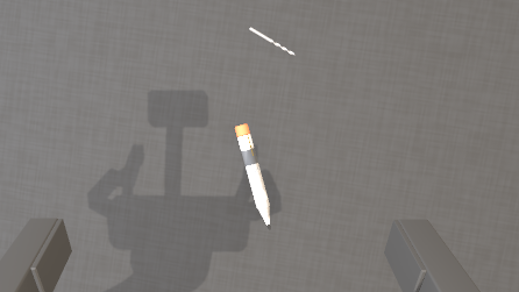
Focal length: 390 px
Where is the marker left-right relative to the gripper fingers, and how far (cm)? Return JSON. Use signs: + is right.

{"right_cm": 3.0}

Looking at this frame, should the TCP go left to align with the drill bit? Return JSON.

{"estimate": false}

offset fingertips→the point at [182, 248], gripper frame, all three axes
Answer in cm. Return JSON. Positive means right and down and forward.

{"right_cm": -4.6, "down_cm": 22.5, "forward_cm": 22.5}

Quick one: is the point at [172, 65] leftward of the tool tip? Return JSON.

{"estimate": true}

How far must the arm move sideways so the gripper is aligned with the point at [338, 130] (cm)? Return JSON. Positive means right.

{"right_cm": 11.7}

Would moving the gripper 13 cm in its pointing direction leave it still before the point at [338, 130]? Return JSON.

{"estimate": true}

Project the fingertip-to-drill bit vector onto the approach axis: how long is it (cm)? Return JSON.

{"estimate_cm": 32.3}

